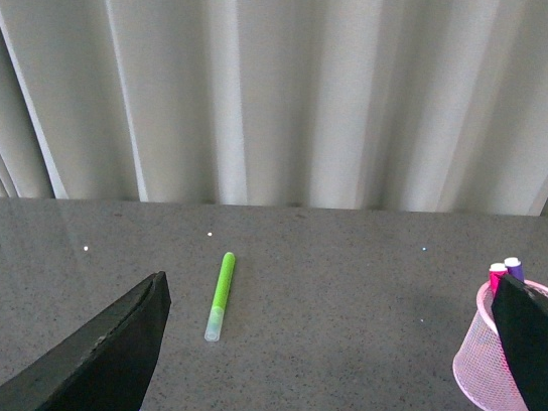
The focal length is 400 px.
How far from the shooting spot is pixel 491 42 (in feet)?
1.651

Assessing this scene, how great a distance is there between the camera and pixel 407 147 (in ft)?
2.041

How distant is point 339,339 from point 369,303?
0.227ft

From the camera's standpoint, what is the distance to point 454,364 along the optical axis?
0.405 meters

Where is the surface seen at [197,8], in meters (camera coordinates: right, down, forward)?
(-0.099, -0.257, 0.525)

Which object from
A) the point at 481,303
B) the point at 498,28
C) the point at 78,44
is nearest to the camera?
the point at 481,303

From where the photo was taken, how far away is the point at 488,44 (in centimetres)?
50.1

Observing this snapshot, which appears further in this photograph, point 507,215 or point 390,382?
point 507,215

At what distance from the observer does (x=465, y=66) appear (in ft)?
1.710

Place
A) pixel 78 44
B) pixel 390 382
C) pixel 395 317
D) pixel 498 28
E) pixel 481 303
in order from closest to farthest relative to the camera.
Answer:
pixel 481 303 < pixel 390 382 < pixel 395 317 < pixel 498 28 < pixel 78 44

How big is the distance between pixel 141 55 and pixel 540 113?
567mm

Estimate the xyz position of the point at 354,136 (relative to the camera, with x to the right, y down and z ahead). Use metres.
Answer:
(0.117, -0.100, 0.581)

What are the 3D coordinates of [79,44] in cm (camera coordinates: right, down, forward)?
(-26.5, -21.9, 55.4)

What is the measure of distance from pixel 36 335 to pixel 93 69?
0.362 meters

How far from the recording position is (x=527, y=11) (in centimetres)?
50.7

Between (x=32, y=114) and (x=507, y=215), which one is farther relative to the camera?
(x=507, y=215)

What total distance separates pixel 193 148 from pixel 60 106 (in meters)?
0.194

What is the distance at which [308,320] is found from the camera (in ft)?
1.490

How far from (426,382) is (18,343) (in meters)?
0.419

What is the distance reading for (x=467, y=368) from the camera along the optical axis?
1.248ft

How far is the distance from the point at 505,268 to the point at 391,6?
33.7 centimetres

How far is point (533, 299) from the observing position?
84 millimetres
